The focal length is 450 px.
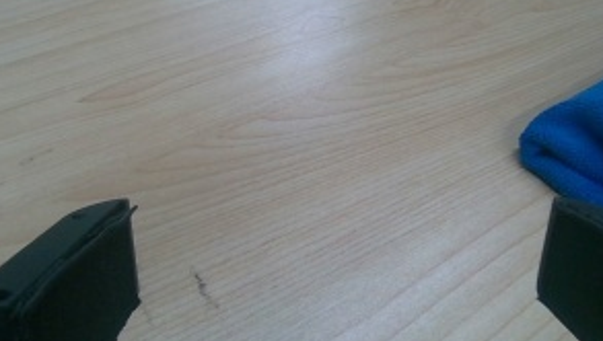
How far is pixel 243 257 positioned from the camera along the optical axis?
0.169 meters

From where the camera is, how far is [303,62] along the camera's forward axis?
0.246 meters

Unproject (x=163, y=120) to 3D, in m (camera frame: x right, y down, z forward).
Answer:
(-0.066, -0.024, 0.212)

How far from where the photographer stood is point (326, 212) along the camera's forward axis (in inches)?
7.29

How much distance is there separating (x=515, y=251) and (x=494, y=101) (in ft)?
0.295

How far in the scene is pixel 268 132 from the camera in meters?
0.211

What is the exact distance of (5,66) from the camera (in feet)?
0.749

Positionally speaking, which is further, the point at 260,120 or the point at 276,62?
the point at 276,62

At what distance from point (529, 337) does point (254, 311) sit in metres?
0.098

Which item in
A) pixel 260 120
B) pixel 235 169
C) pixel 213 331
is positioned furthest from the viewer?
pixel 260 120

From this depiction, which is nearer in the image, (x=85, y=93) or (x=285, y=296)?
(x=285, y=296)

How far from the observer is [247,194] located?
0.618ft

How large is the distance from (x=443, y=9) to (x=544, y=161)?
0.133m

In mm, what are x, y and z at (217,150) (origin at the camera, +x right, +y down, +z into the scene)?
(-38, -9, 202)

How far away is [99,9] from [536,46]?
0.260m

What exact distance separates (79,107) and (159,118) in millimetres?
40

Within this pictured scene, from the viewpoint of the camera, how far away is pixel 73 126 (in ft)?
0.674

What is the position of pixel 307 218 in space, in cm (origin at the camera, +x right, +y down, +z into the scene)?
(0.2, 2.0, 18.3)

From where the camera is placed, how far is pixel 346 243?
0.177 m

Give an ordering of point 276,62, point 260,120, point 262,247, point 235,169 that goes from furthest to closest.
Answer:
1. point 276,62
2. point 260,120
3. point 235,169
4. point 262,247

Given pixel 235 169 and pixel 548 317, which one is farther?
pixel 235 169

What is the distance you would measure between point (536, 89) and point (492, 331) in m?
0.145

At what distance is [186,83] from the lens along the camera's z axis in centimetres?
23.0
